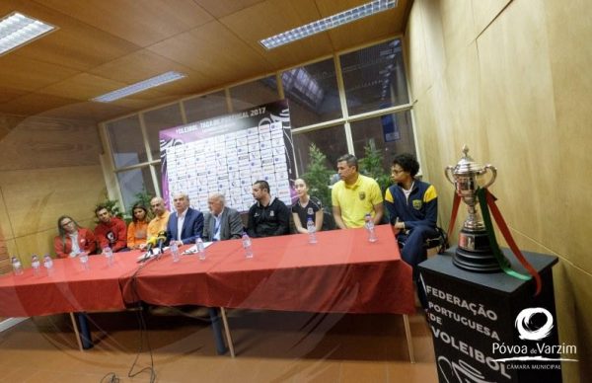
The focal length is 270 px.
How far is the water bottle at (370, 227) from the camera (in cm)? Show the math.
Edge pixels: (368, 213), (372, 242)
True span ≈ 19.7 cm
Apparent span = sqrt((372 - 368)^2 + (242 - 213)^2) = 29 px
Distance = focal length * true span / apparent span = 270 * 19.7 / 29 = 183.4 cm
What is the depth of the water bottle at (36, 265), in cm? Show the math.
Edge pixels: (35, 254), (35, 274)
True span ≈ 19.4 cm
Apparent span = 274 - 254 = 20 px
Distance = focal length * true span / apparent span = 270 * 19.4 / 20 = 261.9 cm
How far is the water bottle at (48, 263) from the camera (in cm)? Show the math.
Edge pixels: (46, 254), (50, 274)
True span ≈ 18.9 cm
Apparent span = sqrt((50 - 46)^2 + (274 - 254)^2) = 20 px
Distance = focal length * true span / apparent span = 270 * 18.9 / 20 = 255.2 cm
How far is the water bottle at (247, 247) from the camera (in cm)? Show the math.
Edge pixels: (245, 234), (249, 258)
True span ≈ 18.1 cm
Apparent span = sqrt((249 - 245)^2 + (258 - 234)^2) = 24 px
Distance = focal length * true span / apparent span = 270 * 18.1 / 24 = 203.6 cm
